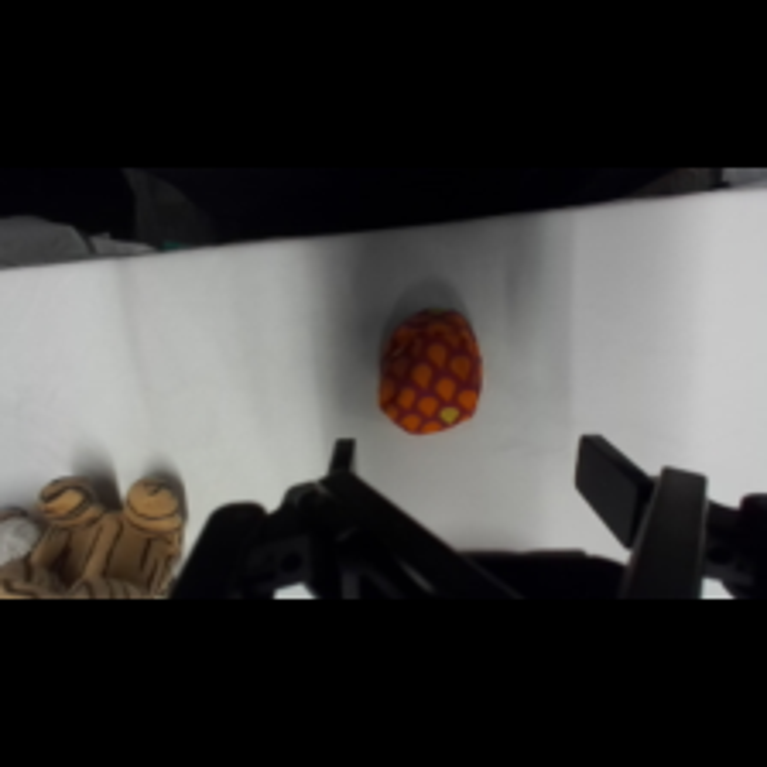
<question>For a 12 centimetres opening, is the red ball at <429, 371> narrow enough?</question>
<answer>yes</answer>
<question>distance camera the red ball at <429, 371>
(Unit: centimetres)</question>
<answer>21.4 centimetres</answer>
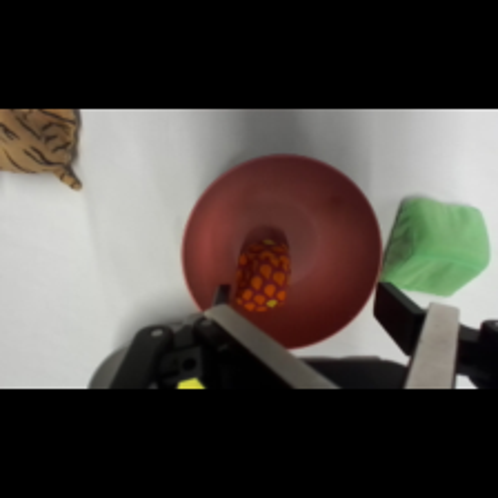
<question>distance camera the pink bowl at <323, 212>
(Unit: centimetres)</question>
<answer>26.8 centimetres</answer>
